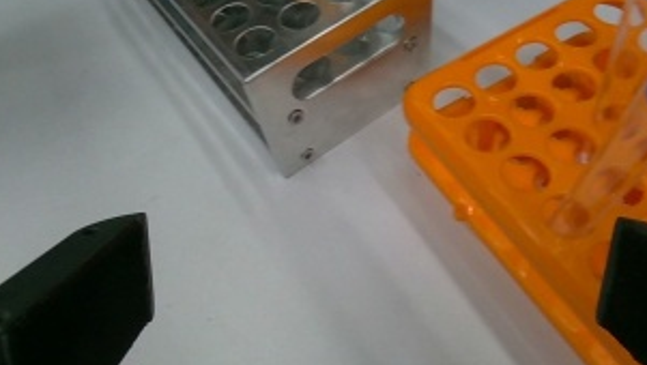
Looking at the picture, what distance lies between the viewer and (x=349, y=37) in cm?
21.0

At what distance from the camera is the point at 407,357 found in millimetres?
195

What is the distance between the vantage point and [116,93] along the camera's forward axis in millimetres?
315

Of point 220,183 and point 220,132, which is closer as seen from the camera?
point 220,183

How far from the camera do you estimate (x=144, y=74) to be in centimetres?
32.0

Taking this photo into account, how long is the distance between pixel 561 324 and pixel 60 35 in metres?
0.384

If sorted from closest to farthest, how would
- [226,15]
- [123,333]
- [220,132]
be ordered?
[123,333], [226,15], [220,132]

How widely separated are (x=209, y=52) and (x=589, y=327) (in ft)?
0.692

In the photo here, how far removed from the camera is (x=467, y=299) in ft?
0.666

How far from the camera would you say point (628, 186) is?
0.136 metres

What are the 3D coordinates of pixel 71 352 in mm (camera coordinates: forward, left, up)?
(69, 37, -25)

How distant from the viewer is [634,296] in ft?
0.271

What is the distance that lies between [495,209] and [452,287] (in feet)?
0.156

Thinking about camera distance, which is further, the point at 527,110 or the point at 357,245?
the point at 357,245

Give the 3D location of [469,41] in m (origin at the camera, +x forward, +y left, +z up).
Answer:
(0.285, -0.089, 0.086)

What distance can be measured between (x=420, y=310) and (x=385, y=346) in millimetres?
22

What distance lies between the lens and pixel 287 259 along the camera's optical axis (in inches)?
9.00
